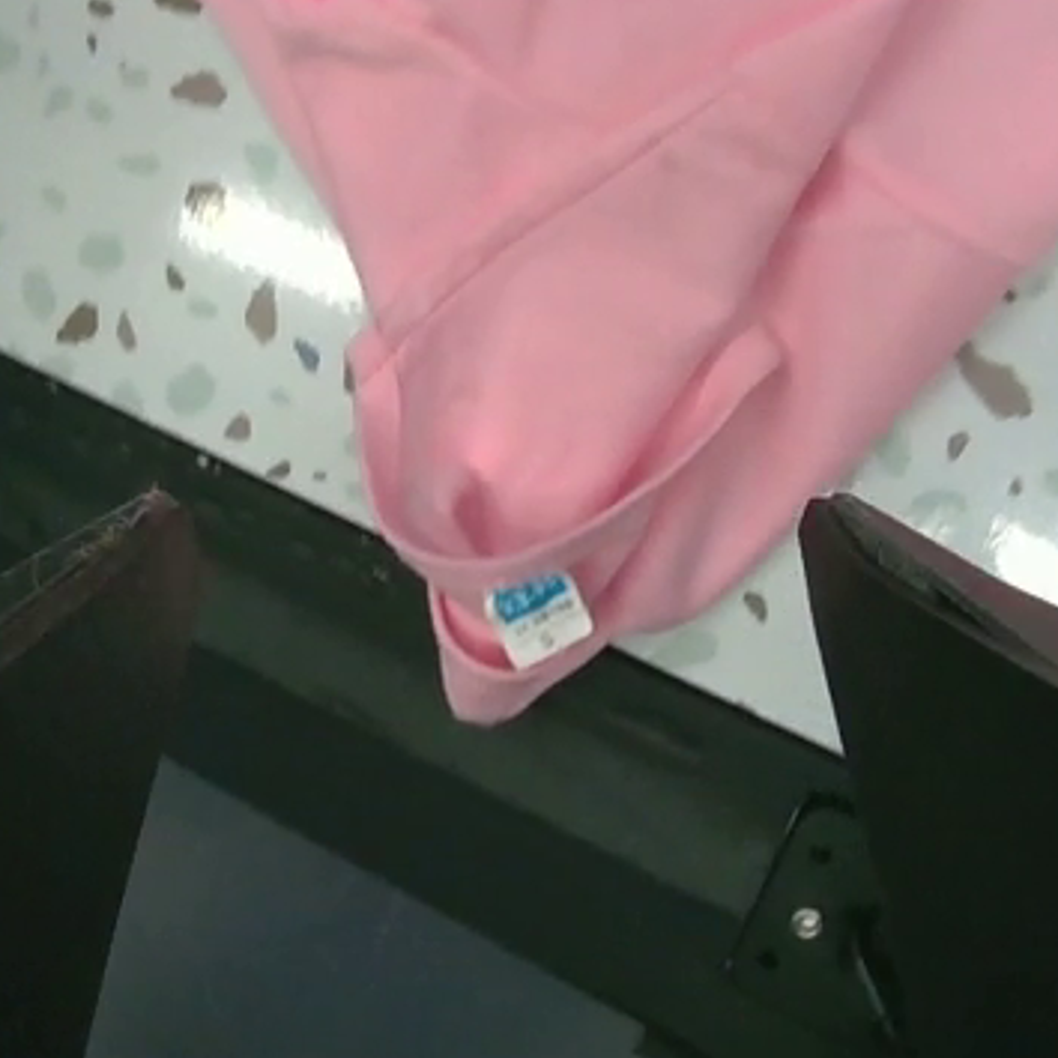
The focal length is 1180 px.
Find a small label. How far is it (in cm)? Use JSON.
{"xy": [539, 608], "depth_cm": 32.7}
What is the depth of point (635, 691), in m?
0.38
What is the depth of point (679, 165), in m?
0.32
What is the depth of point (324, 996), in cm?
42.5
